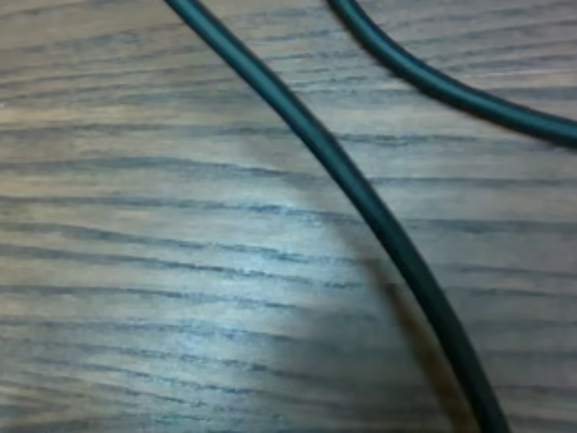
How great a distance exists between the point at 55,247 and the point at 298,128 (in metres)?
0.064

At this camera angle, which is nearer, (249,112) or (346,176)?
(346,176)

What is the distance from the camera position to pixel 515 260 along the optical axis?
12.7 cm

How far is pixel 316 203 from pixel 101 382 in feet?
0.201

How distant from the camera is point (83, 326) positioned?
0.127 m

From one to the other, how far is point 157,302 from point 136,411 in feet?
0.079

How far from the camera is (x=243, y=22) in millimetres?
140

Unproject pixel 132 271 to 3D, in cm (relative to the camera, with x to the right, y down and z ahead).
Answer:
(-3.5, 1.2, 12.9)

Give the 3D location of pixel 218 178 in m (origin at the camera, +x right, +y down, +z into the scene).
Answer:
(-0.016, -0.009, 0.133)

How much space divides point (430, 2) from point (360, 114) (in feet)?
0.095

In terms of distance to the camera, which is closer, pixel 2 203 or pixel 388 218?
pixel 388 218

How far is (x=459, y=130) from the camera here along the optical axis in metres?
0.133

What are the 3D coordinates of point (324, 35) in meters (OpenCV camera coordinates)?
(0.007, -0.040, 0.138)

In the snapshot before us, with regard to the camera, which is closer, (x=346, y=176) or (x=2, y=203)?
(x=346, y=176)

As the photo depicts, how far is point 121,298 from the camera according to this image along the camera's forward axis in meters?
0.128

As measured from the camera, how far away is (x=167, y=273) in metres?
0.129

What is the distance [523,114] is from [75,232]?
0.098 meters

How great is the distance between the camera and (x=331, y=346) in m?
0.125

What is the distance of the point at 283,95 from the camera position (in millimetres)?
107

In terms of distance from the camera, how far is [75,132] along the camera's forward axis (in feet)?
0.446
